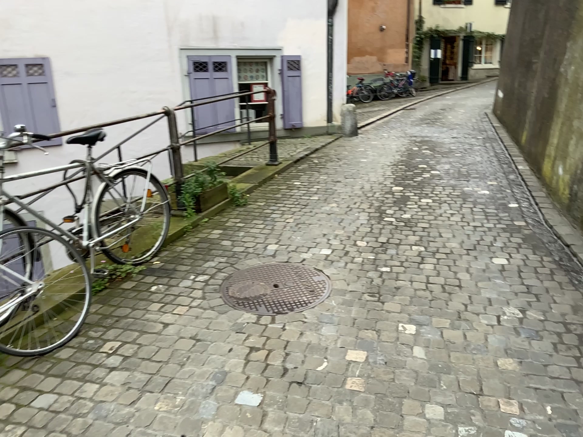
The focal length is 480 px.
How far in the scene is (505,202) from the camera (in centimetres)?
427

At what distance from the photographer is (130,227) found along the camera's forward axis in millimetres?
3461

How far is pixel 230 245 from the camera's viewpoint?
371cm

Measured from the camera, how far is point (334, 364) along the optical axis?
231cm

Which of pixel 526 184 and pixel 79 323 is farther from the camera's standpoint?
pixel 526 184

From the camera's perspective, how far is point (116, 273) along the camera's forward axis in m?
3.29

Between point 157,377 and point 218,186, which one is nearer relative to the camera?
point 157,377

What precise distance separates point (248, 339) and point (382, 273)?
108 centimetres

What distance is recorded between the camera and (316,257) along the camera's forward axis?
3457 millimetres

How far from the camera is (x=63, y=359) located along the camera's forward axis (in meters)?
2.42

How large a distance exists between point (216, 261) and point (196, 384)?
133 cm

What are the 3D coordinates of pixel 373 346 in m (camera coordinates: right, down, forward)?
(0.43, 0.64, 2.42)

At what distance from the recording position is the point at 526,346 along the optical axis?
7.77 ft

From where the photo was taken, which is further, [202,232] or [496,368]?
[202,232]

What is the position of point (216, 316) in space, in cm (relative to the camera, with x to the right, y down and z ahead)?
(-40, 56, 277)

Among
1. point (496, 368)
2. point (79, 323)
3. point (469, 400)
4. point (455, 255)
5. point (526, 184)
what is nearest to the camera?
point (469, 400)

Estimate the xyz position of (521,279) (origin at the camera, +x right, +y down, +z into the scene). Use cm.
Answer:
(145, 38, 300)

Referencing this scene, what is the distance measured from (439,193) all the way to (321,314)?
2.41m

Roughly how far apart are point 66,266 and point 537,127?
175 inches

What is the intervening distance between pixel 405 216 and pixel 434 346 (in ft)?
6.12

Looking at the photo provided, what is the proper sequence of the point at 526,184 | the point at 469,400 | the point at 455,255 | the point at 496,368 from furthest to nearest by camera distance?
the point at 526,184, the point at 455,255, the point at 496,368, the point at 469,400

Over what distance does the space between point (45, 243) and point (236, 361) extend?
1.35 meters

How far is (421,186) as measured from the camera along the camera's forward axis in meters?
4.86
